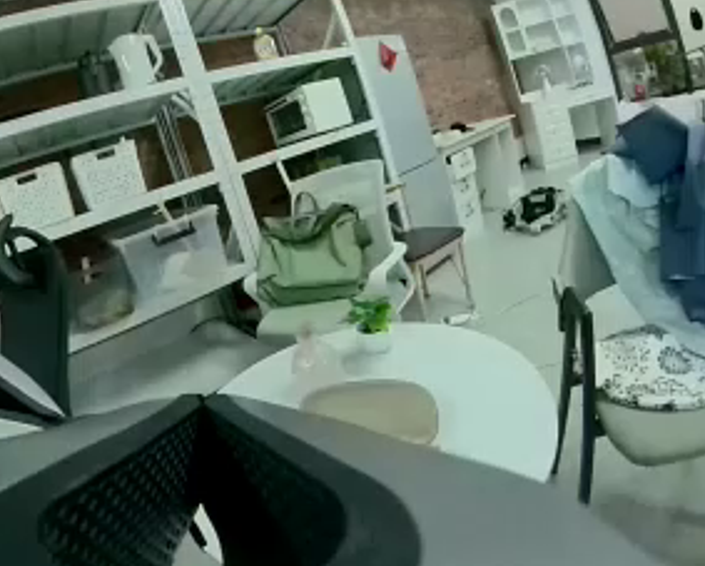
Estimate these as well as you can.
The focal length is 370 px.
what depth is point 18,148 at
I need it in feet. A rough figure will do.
About 4 ft.
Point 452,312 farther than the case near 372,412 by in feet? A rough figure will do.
About 5 ft.
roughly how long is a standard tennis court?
a standard tennis court is about 23.8 metres (78 feet) long.
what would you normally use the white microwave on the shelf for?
it's normally used for heating up food and drinks.
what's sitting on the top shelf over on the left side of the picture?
a white electric kettle
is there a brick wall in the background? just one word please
yes
